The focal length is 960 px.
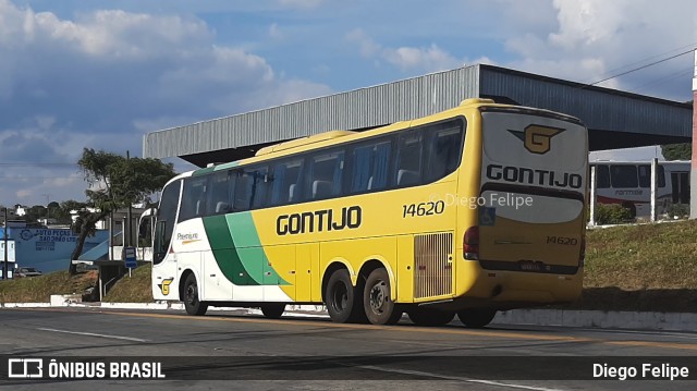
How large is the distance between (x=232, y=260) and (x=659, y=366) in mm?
14630

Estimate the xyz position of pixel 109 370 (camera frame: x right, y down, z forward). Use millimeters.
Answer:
(-2665, 1954, 10719)

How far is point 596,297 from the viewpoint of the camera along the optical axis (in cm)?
2270

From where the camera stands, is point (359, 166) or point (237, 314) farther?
point (237, 314)

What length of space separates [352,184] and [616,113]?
31463mm

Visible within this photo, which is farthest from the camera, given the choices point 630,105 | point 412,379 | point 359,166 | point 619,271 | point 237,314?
point 630,105

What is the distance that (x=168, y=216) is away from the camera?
87.1 feet

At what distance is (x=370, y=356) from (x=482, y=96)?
31.7 m

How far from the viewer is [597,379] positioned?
29.5 ft

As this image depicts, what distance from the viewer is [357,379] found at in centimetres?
936

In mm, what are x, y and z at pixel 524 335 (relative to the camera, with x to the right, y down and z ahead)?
(2596, 2074, 14195)

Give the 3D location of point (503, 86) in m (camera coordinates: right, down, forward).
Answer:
(6.83, -4.80, 42.34)

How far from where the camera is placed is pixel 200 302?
24812 millimetres

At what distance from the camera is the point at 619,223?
3062 cm

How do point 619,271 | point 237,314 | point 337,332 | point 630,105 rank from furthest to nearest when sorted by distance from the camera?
point 630,105 → point 237,314 → point 619,271 → point 337,332

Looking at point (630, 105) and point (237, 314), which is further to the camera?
point (630, 105)

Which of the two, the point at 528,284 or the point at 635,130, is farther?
the point at 635,130

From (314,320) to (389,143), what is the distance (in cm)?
523

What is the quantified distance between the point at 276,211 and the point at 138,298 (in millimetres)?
28166

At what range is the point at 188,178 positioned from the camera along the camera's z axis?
25500 millimetres

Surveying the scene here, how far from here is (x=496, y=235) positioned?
629 inches

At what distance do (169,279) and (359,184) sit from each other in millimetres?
10072

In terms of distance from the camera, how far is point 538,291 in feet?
53.9
